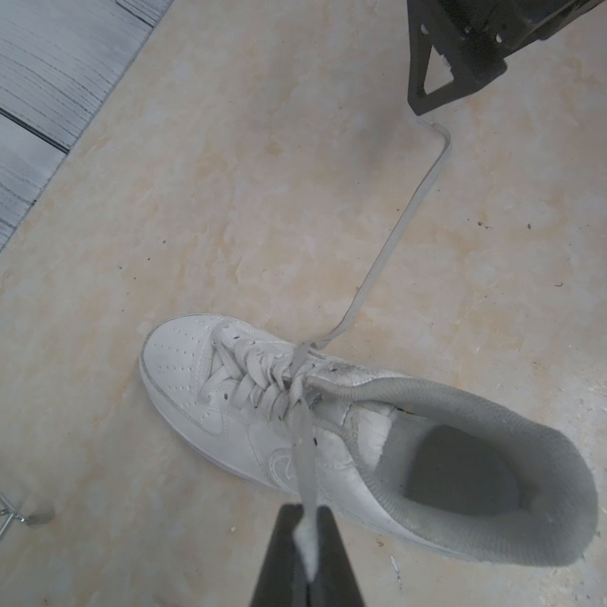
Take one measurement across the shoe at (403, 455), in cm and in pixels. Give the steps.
True span ≈ 25.9 cm
Endpoints: (140, 368), (597, 520)
Span in pixels = √((597 - 140)² + (520 - 368)²) = 482 px
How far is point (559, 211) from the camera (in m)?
0.27
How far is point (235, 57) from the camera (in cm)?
41.9
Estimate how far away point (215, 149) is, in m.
0.37
